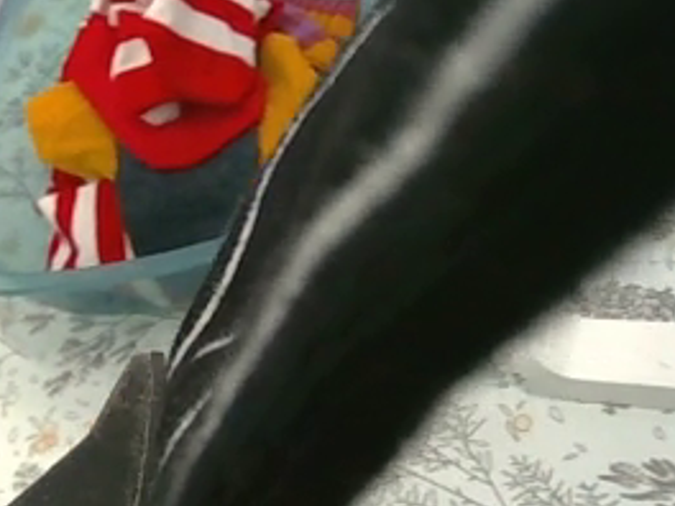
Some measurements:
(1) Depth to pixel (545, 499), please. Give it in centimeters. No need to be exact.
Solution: Approx. 41 cm
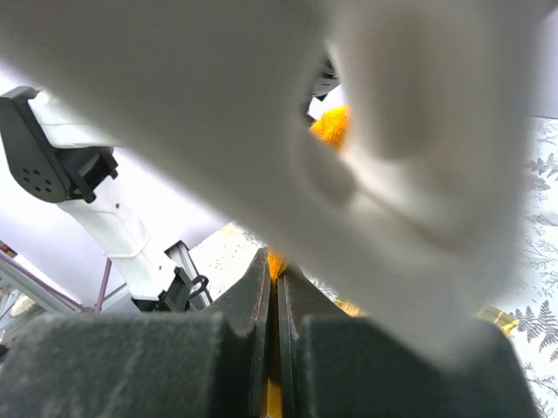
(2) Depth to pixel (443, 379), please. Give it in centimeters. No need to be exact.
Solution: Approx. 3 cm
